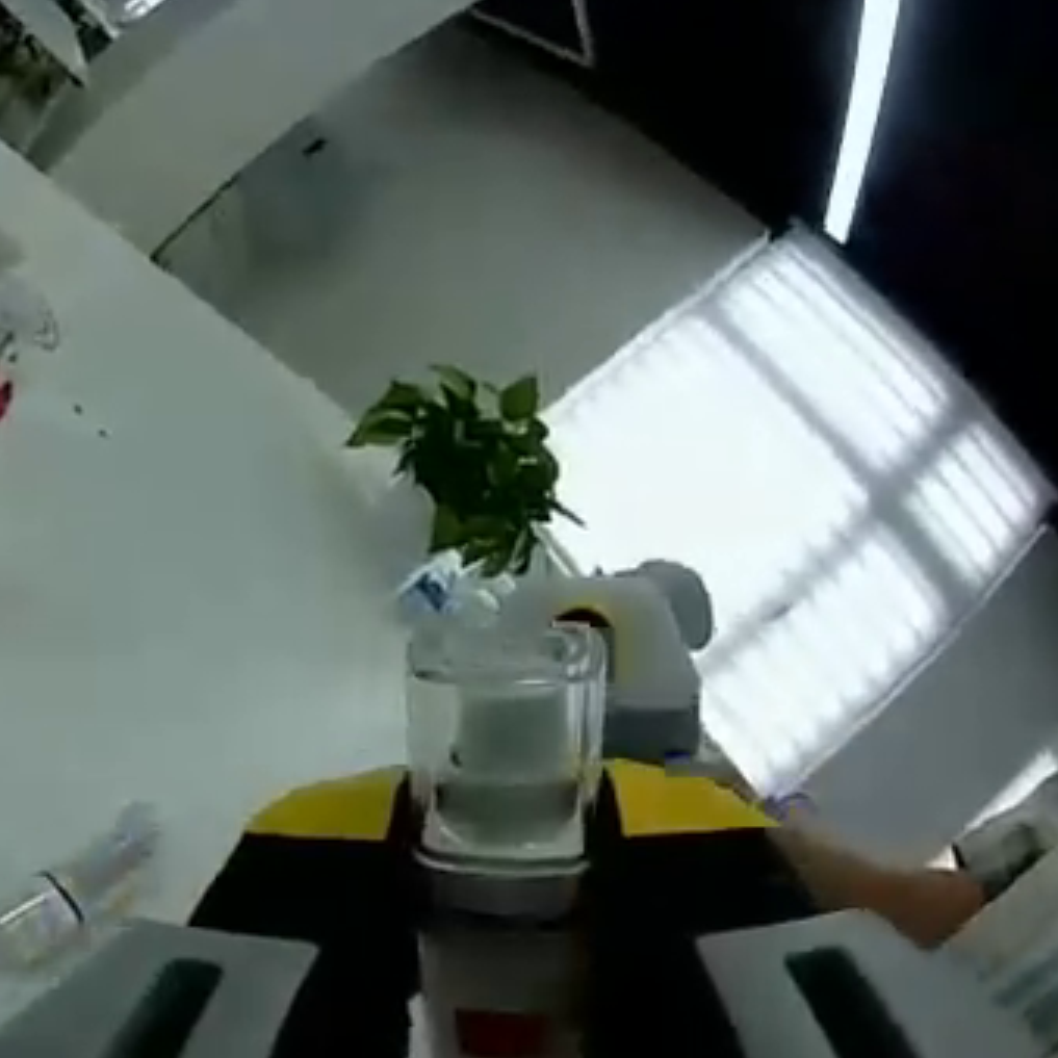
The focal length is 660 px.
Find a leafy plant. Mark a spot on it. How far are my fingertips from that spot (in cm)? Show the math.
Where the fingertips would meet: pixel (481, 723), depth ≈ 12.4 cm
Leafy plant: pixel (469, 441), depth ≈ 102.0 cm
Ahead = object depth - fingertip depth = 102.0 - 12.4 = 89.6 cm
Right of the fingertips ≈ -3.6 cm
Down from the fingertips ≈ -9.2 cm
Distance = √(ahead² + right² + down²) = √(89.6² + (-3.6)² + (-9.2)²) = 90.1 cm
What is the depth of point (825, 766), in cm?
207.2
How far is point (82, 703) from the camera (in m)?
0.307
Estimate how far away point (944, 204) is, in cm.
197.0
